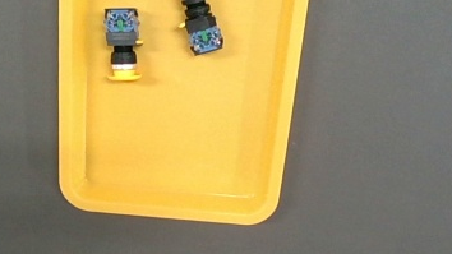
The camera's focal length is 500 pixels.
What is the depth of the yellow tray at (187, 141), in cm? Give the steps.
Physical span ≈ 26.6 cm
Edges: (59, 59), (295, 80)
Span in pixels = √((295 - 59)² + (80 - 59)²) = 237 px
Depth = focal length × physical span / span in pixels = 500 × 26.6 / 237 = 56.1 cm
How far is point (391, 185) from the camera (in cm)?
61.7
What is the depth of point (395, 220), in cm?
63.2
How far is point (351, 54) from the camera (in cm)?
56.8
